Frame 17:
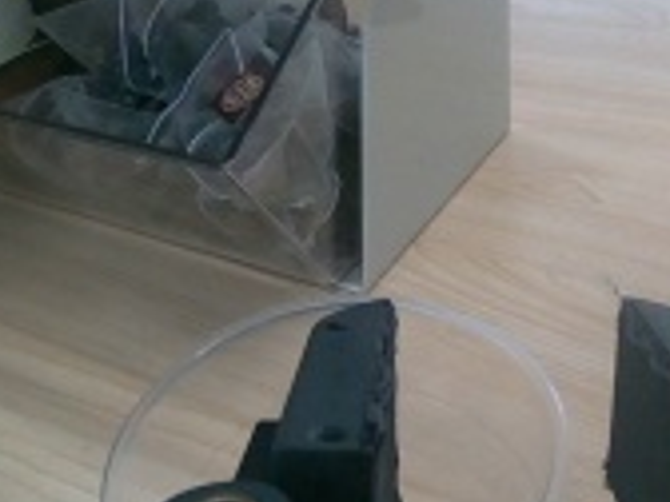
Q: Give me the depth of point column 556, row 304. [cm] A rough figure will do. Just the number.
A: 29
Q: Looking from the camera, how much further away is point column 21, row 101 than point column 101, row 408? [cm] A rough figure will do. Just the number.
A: 5
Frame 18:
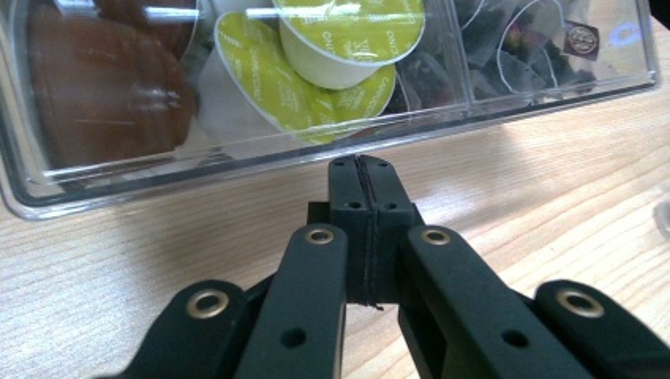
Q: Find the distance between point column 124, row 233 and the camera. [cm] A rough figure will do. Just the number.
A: 15
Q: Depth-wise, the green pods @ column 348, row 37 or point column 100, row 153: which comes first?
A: point column 100, row 153
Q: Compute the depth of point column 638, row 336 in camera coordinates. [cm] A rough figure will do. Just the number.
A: 5
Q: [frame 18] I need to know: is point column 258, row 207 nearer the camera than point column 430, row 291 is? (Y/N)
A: N
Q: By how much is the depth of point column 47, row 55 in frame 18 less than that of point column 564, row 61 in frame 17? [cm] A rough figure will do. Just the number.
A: 36
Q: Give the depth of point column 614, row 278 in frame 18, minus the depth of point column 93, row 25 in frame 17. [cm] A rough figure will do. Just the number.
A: -13
